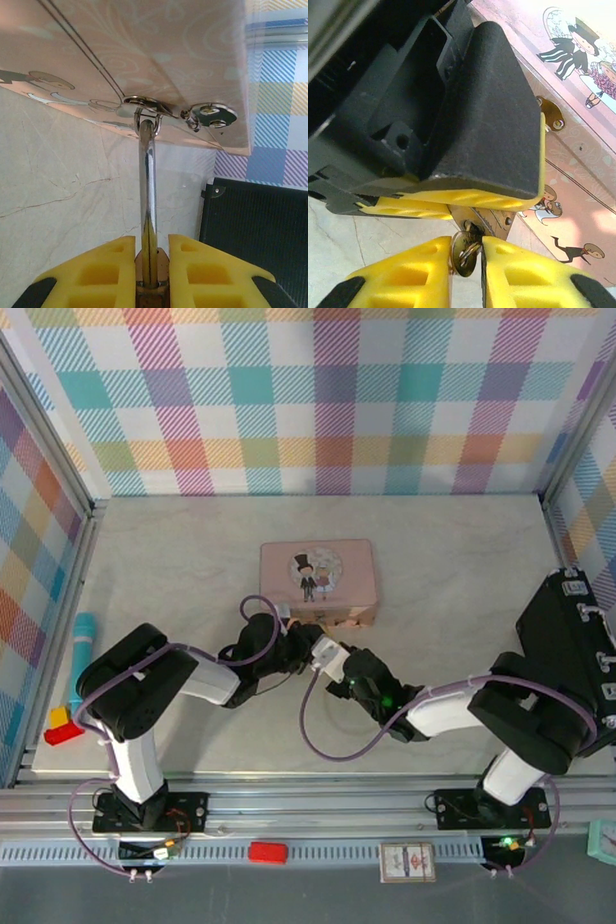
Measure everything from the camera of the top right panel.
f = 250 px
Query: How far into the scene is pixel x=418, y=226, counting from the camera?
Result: 15.0 centimetres
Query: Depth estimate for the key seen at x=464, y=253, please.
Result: 8.9 centimetres
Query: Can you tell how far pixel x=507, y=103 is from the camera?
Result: 6.7 centimetres
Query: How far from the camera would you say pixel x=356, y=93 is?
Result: 4.1 centimetres
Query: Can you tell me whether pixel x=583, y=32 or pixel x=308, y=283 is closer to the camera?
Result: pixel x=308, y=283
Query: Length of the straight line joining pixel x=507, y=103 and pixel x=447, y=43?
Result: 2.1 centimetres
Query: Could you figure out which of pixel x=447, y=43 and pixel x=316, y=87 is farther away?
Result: pixel x=447, y=43
